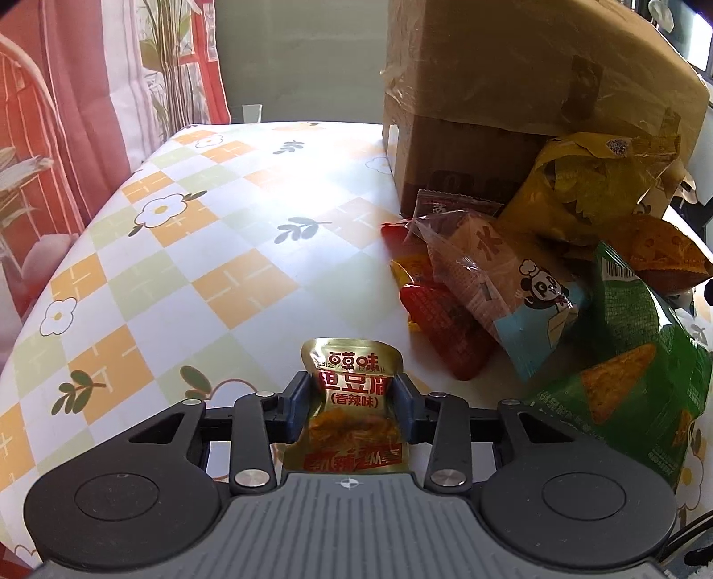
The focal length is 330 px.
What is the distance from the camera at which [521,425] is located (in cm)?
7.5

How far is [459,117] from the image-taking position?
7.70 inches

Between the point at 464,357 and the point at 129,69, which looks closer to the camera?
the point at 464,357

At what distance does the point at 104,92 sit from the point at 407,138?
0.39m

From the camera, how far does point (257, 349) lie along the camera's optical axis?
18.0 cm

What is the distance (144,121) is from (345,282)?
43.4cm

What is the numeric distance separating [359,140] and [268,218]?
196mm

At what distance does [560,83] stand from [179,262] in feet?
1.00

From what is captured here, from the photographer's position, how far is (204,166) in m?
0.34

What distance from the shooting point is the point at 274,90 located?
1.18 metres

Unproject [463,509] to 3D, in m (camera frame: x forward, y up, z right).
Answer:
(0.049, -0.040, 0.020)

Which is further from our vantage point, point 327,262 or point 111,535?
point 327,262

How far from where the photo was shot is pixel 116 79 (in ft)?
0.94

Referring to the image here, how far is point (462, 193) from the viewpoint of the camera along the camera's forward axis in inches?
9.54

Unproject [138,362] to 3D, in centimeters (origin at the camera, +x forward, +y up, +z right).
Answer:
(16.6, -4.3, -13.1)

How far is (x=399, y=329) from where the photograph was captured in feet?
0.64

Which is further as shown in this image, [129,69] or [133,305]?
[129,69]

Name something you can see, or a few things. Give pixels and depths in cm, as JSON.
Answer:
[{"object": "taped brown cardboard box", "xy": [513, 102], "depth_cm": 18.1}, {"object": "small gold foil snack pouch", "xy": [350, 403], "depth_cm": 11.8}, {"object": "floral checked worktop", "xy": [179, 276], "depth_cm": 21.5}]
